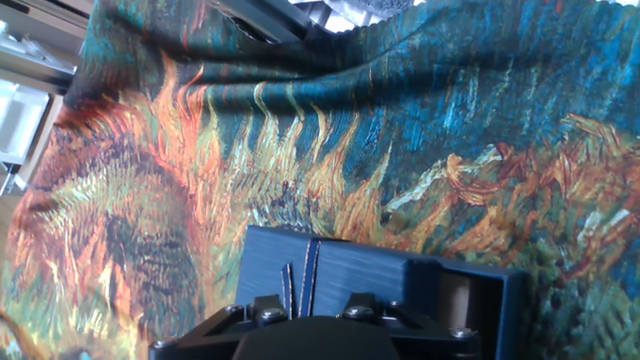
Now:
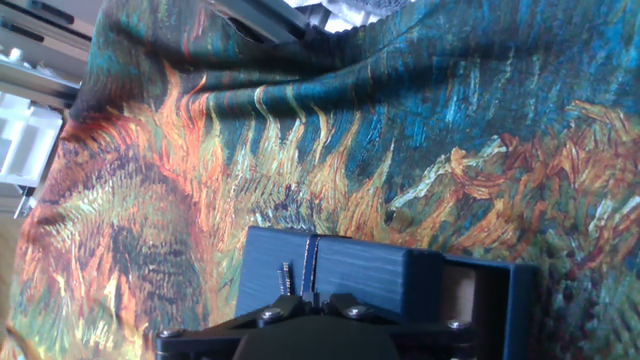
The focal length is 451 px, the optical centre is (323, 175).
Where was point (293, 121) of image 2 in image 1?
[292, 118]
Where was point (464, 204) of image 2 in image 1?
[458, 209]
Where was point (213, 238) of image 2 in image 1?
[209, 231]
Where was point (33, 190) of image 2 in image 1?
[18, 167]
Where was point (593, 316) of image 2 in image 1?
[579, 323]
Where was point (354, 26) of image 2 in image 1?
[356, 26]
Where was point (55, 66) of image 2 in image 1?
[40, 38]
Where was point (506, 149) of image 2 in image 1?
[501, 158]
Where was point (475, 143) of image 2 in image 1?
[471, 150]
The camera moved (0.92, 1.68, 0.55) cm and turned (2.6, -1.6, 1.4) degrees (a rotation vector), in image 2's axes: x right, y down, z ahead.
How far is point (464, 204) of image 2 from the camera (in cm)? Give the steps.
Same point in image 1: (458, 209)
Lens distortion: small
Without the rotation = (458, 209) rotated by (-2.6, 1.6, -1.4) degrees = (474, 227)
Parallax in y = 227 − 204 = 23 px
Pixels from centre = 227 − 175 = 52 px
Depth = (focal length × move down − pixels from centre × move ahead) / parallax = (451 × 1.68 − 52 × 0.55) / 23 = (757.68 − 28.6) / 23 = 729.08 / 23 = 31.7 cm
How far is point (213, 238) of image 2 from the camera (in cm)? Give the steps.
Same point in image 1: (209, 231)
Lens distortion: small
Without the rotation = (209, 231) rotated by (-2.6, 1.6, -1.4) degrees = (223, 254)
Parallax in y = 254 − 238 = 16 px
Pixels from centre = 254 − 175 = 79 px
Depth = (focal length × move down − pixels from centre × move ahead) / parallax = (451 × 1.68 − 79 × 0.55) / 16 = (757.68 − 43.45) / 16 = 714.23 / 16 = 44.6 cm
